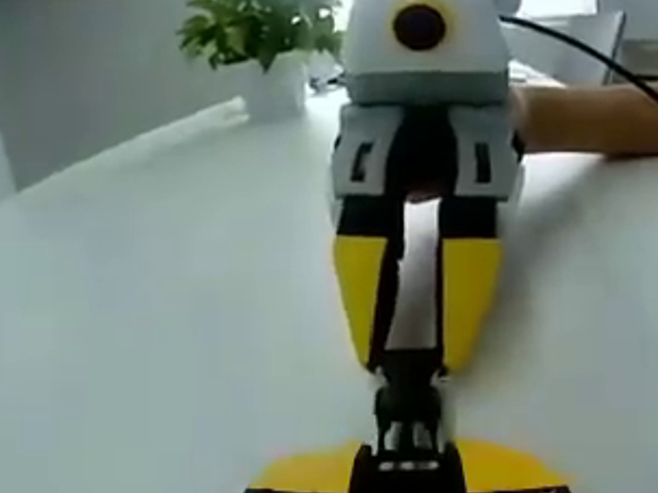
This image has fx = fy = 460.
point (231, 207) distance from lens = 402 millimeters
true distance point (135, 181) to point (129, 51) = 2168 millimeters
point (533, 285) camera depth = 199 millimeters
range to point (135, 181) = 620 millimeters
